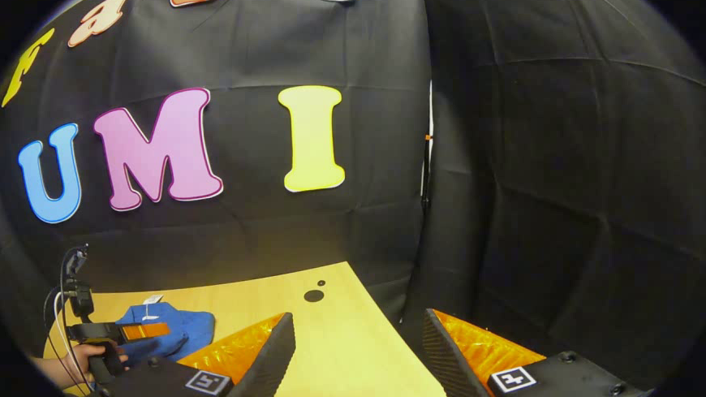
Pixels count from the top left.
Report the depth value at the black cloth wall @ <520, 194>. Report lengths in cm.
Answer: 58.0
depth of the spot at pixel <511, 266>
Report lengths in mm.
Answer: 613
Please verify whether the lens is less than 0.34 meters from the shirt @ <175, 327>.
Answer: nope
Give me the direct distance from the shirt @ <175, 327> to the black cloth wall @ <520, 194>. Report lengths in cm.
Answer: 97.7
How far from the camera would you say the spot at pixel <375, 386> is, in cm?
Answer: 35.3
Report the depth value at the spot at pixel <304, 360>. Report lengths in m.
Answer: 0.428
